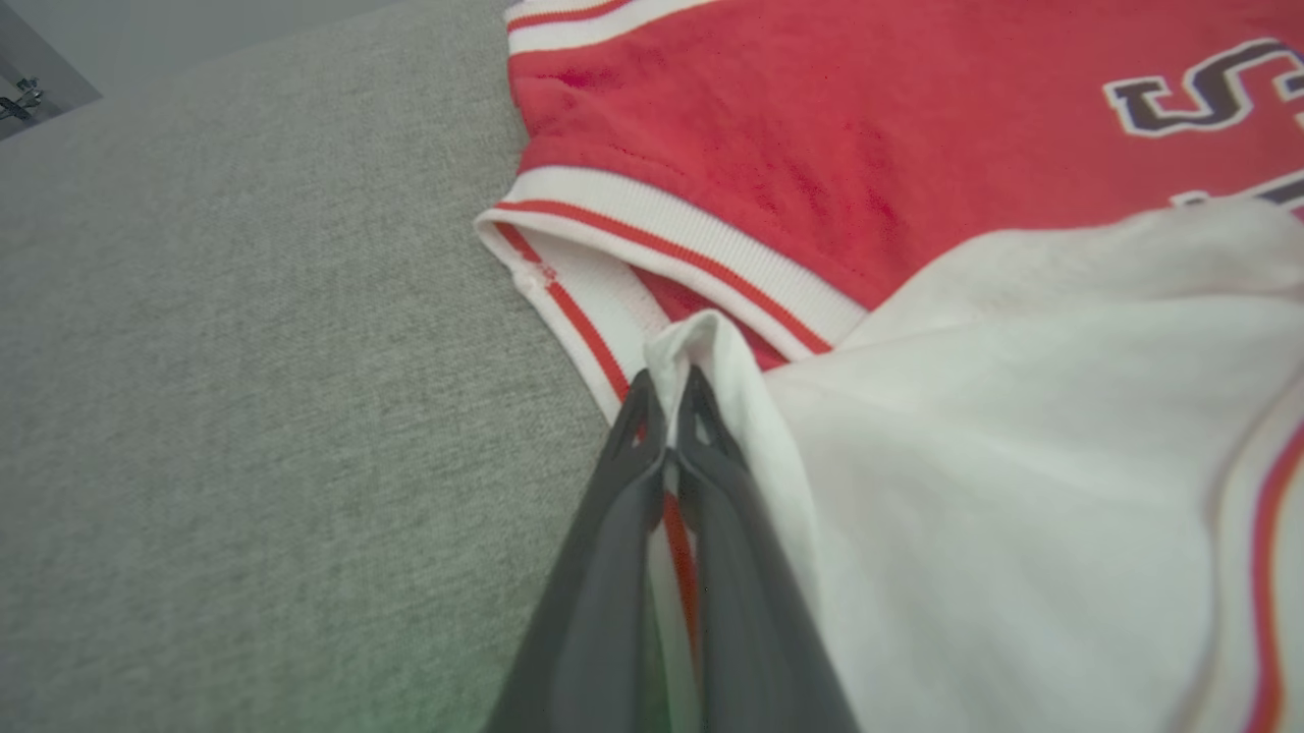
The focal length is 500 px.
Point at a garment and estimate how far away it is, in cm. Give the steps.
Pixel: (780, 141)
Opposite edges: (492, 208), (1152, 208)
Apparent span = 1152 - 492 = 660 px
Actual span ≈ 14.7 cm
Distance = focal length × actual span / apparent span = 500 × 14.7 / 660 = 11.1 cm
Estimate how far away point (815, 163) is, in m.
0.12
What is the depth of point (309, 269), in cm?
11.7
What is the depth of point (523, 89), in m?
0.13
